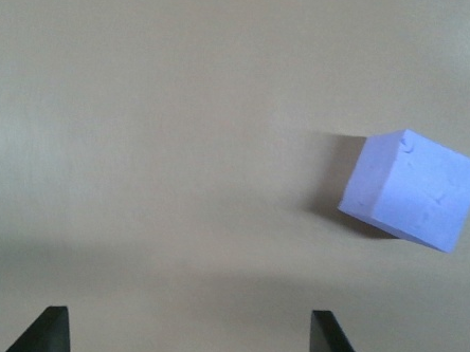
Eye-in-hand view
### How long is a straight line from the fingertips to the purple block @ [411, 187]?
roughly 17.5 centimeters

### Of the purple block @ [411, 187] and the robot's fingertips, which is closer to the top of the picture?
the purple block @ [411, 187]

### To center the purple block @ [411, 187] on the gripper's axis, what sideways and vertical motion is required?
13.5 centimeters to the right / 4.6 centimeters up

